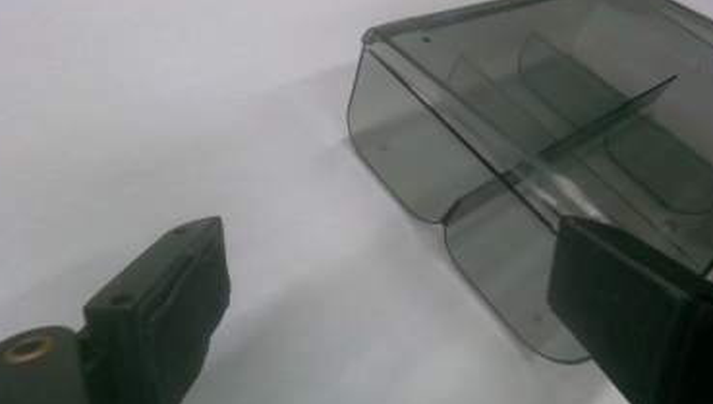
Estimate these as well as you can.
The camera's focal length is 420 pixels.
[request] Along the viewing direction, how far away is the surface at x=109, y=287? Use inches. A rough figure will do.
[reply] 3
[request] Along the viewing direction, how far away is the surface at x=163, y=348? Use inches. A rough figure will do.
[reply] 3
[request] Along the viewing direction, how far away is the surface at x=578, y=29? Use inches. A rough figure will do.
[reply] 10
[request] Along the viewing direction, how far away is the surface at x=420, y=174? Use inches. A rough figure will do.
[reply] 6
[request] Along the viewing direction, how far away is the surface at x=45, y=242? Use inches. A rough figure will do.
[reply] 5
